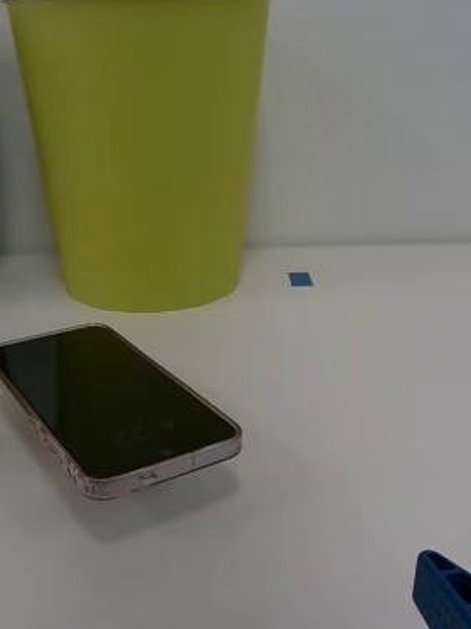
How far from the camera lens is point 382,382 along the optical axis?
1.413 ft

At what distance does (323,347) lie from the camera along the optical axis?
479 mm

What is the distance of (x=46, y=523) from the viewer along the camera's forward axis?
29.2cm

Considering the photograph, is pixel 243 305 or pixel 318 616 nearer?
pixel 318 616

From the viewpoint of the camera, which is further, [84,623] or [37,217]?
[37,217]

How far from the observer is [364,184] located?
2.287 feet

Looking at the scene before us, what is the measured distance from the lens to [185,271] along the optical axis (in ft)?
1.75

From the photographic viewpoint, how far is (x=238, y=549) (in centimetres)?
28.1

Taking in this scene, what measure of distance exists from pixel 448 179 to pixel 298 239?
158 millimetres

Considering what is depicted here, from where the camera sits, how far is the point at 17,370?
0.35 m

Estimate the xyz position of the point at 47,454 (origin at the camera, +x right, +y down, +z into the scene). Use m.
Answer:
(-0.101, 0.076, 0.343)

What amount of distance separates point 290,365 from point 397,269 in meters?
0.23

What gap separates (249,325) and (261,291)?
7.5cm

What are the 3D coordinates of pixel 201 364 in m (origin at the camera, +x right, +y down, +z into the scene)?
(-0.024, 0.034, 0.451)

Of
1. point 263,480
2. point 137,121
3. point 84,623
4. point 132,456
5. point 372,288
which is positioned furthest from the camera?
point 372,288

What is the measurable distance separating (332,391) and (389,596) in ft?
0.56

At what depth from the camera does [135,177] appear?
1.619 ft

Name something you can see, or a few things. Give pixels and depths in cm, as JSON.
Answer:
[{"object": "dark phone", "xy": [111, 406], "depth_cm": 31.8}, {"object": "light green bin", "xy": [142, 142], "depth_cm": 48.3}]
